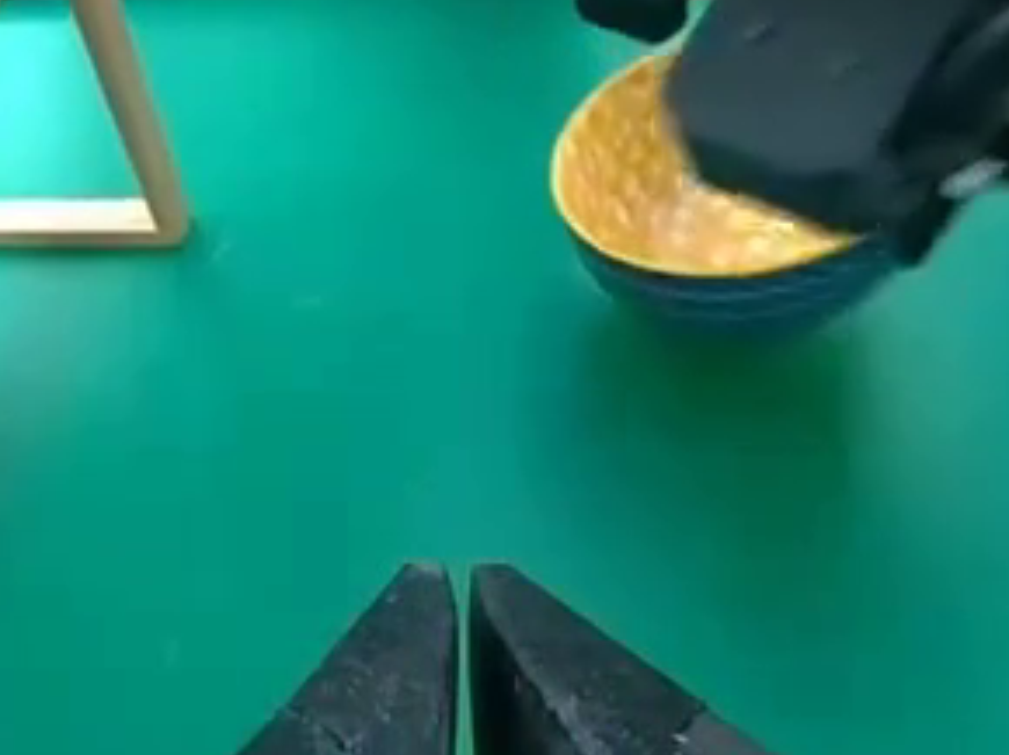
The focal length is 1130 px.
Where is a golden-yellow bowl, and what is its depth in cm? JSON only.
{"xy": [784, 283], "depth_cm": 34.8}
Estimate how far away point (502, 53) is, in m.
0.52
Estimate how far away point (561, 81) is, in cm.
50.0
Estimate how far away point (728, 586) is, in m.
0.34
